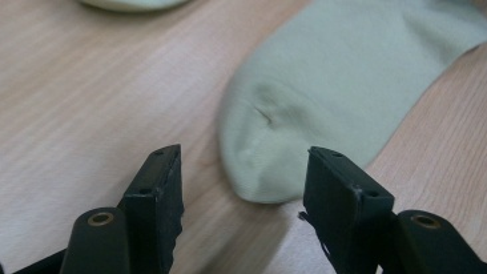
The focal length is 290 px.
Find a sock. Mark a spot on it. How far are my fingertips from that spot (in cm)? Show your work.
Where the fingertips would meet: at (242, 179), depth ≈ 11.4 cm
Sock: at (325, 89), depth ≈ 13.3 cm
Forward = object depth − fingertip depth = 13.3 − 11.4 = 1.9 cm
Right of the fingertips ≈ 4.0 cm
Down from the fingertips ≈ -4.0 cm
Total distance = √(forward² + right² + down²) = √(1.9² + 4.0² + (-4.0)²) = 6.0 cm
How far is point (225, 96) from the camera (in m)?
0.13
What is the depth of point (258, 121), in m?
0.12
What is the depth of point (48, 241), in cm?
10.2
